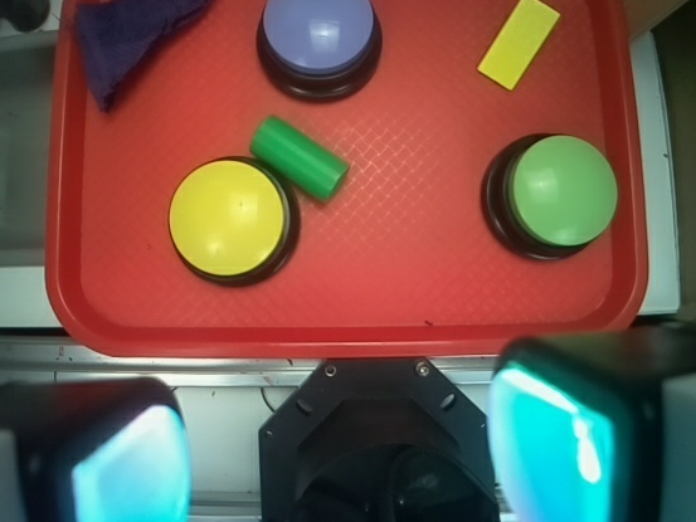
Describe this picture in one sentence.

A red tray seen from above holds three round push buttons in different colours, a green cylinder, a yellow block and a dark purple cloth, with parts of a robot gripper in the foreground.

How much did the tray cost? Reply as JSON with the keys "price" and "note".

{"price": null, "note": "The photo doesn't show what the tray cost."}

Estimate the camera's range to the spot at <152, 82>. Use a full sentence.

The spot at <152, 82> lies at roughly 282 mm from the camera.

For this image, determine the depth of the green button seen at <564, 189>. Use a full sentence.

As far as I can tell, the green button seen at <564, 189> is 253 mm from the camera.

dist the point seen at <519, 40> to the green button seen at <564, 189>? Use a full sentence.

As the crow flies, the point seen at <519, 40> to the green button seen at <564, 189> is 114 mm.

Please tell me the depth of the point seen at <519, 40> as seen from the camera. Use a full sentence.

The scene depth at the point seen at <519, 40> is 280 mm.

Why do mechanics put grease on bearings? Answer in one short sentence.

Grease reduces friction and wear between the moving parts.

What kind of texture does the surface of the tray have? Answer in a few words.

A fine crisscross, diamond-like texture

